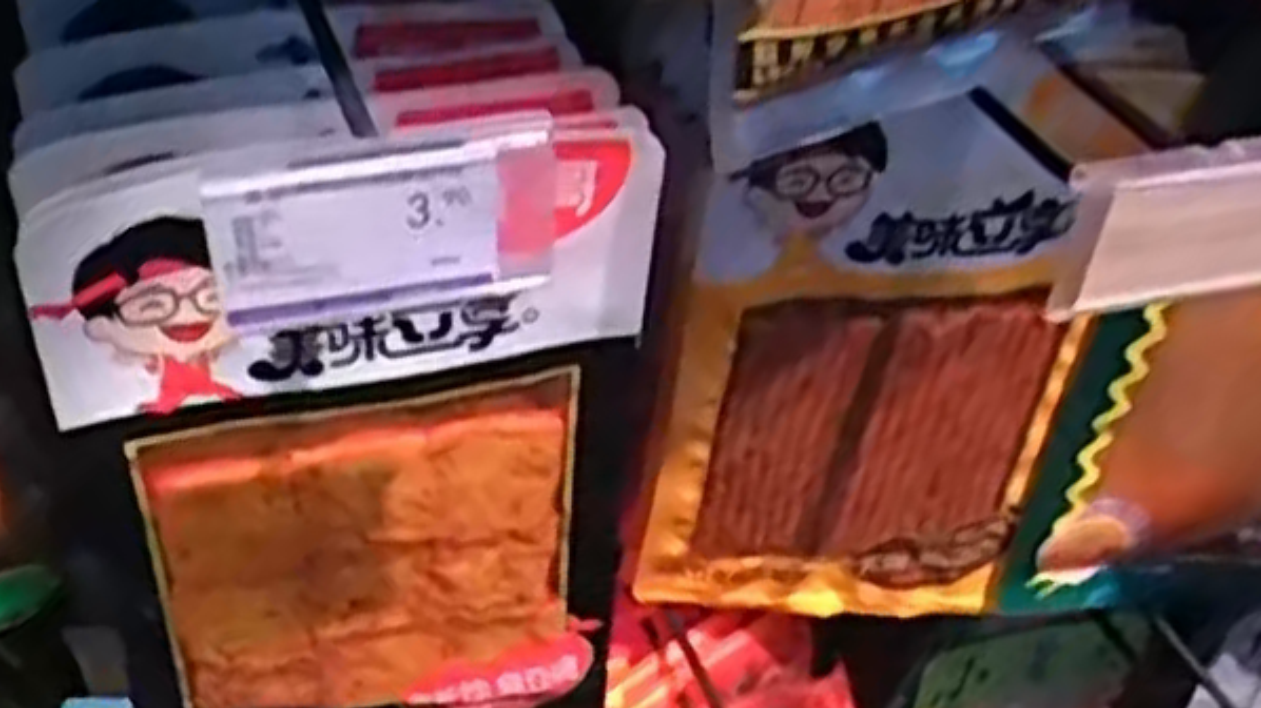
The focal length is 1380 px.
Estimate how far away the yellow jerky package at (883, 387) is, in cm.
53.5
